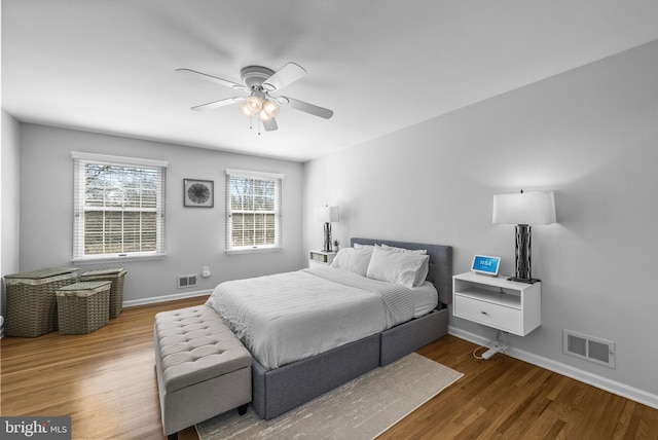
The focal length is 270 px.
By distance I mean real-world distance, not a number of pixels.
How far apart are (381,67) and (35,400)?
381cm

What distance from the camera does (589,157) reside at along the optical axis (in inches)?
91.9

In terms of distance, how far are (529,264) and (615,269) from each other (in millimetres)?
562

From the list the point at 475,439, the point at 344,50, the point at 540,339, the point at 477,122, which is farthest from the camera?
the point at 477,122

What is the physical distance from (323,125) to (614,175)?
3025mm

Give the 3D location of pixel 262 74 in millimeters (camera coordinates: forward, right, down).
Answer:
(2330, -565, -1239)

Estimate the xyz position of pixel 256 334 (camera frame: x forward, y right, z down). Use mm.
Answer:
(2094, -555, 877)

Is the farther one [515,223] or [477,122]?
[477,122]

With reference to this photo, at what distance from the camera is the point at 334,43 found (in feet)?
6.62

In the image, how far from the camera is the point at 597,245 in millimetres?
2295

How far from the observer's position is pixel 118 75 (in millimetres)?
2459

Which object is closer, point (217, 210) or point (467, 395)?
point (467, 395)

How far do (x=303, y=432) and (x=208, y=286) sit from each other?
148 inches

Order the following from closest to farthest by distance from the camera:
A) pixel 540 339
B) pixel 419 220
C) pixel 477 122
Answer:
pixel 540 339, pixel 477 122, pixel 419 220

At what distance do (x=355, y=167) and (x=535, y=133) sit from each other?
8.56ft

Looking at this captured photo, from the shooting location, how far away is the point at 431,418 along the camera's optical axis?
192cm

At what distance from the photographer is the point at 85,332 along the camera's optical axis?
330 cm

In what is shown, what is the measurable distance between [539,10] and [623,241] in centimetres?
186

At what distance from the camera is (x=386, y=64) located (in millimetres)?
2299

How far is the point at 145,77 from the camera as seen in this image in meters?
2.49

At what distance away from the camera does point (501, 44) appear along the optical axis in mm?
2043

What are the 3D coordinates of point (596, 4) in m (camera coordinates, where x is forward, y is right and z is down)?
(1.66, 1.63, -1.31)
